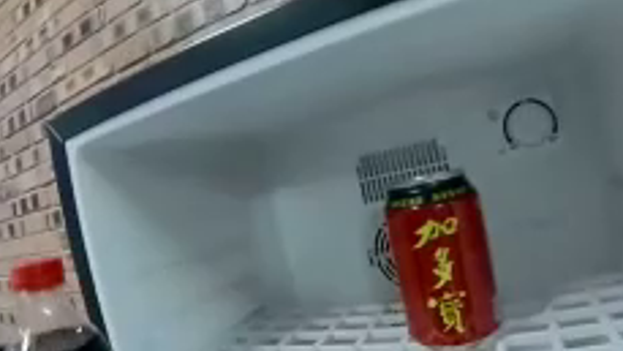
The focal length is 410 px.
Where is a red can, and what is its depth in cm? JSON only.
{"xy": [436, 265], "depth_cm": 24.6}
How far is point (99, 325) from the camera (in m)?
0.289
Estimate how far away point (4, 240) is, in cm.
116.9
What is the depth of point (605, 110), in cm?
26.0
